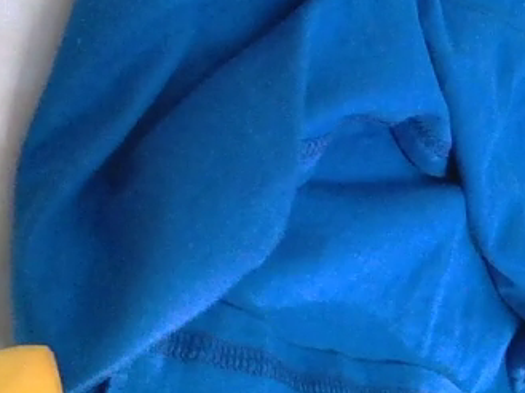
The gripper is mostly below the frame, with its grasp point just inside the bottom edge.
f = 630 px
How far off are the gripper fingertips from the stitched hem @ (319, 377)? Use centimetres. Distance is 13.5 centimeters.
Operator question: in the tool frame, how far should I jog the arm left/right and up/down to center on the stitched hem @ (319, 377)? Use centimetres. Shift 0.8 centimeters right and 9.6 centimeters down.
